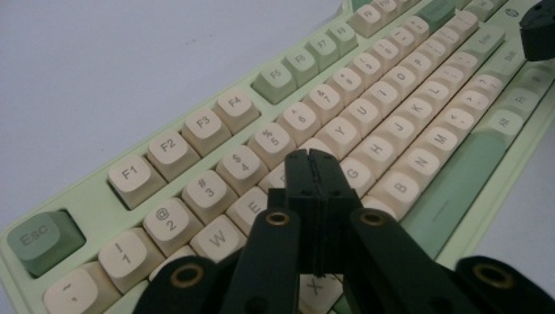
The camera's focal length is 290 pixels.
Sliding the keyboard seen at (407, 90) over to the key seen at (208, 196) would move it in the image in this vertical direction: down.
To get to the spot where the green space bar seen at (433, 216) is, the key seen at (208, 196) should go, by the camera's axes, 9.4 centimetres right, 0.9 centimetres down and 0.2 centimetres forward.
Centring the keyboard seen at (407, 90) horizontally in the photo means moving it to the left.
